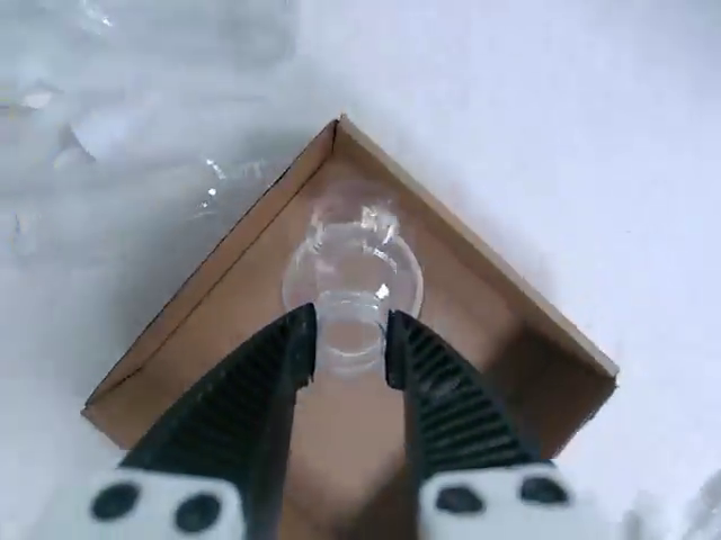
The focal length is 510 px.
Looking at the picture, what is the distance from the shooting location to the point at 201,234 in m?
0.250

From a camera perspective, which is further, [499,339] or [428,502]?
[499,339]

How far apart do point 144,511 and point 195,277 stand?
0.153m

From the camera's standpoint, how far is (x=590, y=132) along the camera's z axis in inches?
10.48

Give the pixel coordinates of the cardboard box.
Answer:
(227, 348)

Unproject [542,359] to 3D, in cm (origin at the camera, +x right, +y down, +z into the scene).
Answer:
(8.9, 4.6, 26.3)

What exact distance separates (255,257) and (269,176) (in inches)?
1.62

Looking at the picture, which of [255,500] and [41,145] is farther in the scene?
[41,145]

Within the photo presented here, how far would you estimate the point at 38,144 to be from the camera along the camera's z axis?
0.244 m

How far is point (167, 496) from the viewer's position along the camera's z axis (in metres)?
0.073

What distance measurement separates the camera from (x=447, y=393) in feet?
0.339

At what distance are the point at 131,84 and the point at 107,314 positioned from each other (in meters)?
0.112

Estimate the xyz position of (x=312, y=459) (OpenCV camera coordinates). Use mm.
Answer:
(-29, 95, 256)

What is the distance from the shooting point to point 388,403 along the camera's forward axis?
0.259 meters

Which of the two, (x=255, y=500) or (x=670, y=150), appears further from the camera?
(x=670, y=150)

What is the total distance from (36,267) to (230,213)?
0.095 meters

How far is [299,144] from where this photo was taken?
25.4 centimetres

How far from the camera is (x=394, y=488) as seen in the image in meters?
0.259
